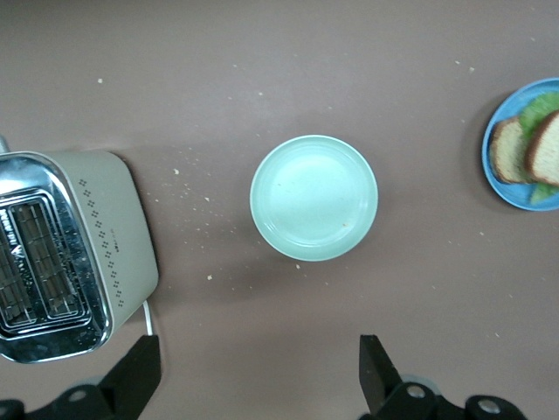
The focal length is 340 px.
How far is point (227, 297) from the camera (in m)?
0.585
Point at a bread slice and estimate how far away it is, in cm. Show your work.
Location: (507, 152)
Opposite edges: (505, 120), (514, 182)
Span in pixels = √((514 − 505)² + (182 − 120)²) = 63 px
Physical span ≈ 9.8 cm
Depth = focal length × physical span ÷ span in pixels = 340 × 9.8 ÷ 63 = 52.9 cm
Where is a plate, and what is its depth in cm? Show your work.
Location: (313, 188)
Opposite edges: (257, 226), (370, 169)
Span in pixels = √((370 − 257)² + (226 − 169)²) = 127 px
Physical span ≈ 19.8 cm
Depth = focal length × physical span ÷ span in pixels = 340 × 19.8 ÷ 127 = 53.0 cm
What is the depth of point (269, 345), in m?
0.601
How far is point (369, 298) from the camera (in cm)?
58.4
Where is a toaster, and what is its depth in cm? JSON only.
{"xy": [79, 266], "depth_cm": 38.4}
